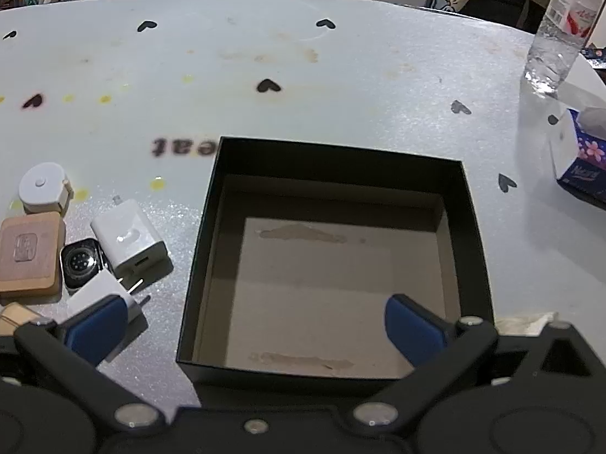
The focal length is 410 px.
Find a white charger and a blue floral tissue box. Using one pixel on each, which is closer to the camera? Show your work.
White charger: pixel (127, 236), depth ≈ 30.2 cm
Blue floral tissue box: pixel (590, 165), depth ≈ 33.3 cm
Comparison: 30.2 < 33.3
Closer: white charger
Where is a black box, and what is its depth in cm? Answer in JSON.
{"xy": [310, 234], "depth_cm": 33.5}
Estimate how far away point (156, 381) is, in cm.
26.3
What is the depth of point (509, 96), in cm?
46.2
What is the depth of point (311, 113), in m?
0.426
